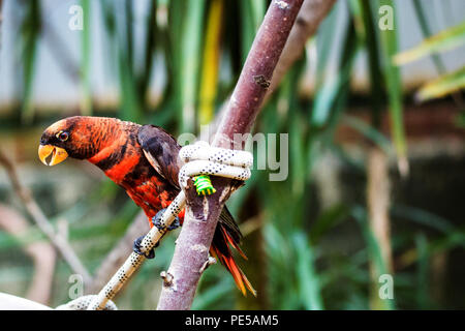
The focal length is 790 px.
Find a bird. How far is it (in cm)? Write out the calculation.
Location: (137, 172)
Edges: (65, 118), (255, 292)
Size in pixels = √((255 − 65)² + (292 − 118)²) = 258 px
True size ≈ 22.5 cm
Depth = focal length × true size ÷ size in pixels = 790 × 22.5 ÷ 258 = 68.9 cm
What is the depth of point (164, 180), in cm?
71.0
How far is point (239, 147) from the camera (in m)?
0.629
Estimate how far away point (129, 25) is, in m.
1.017
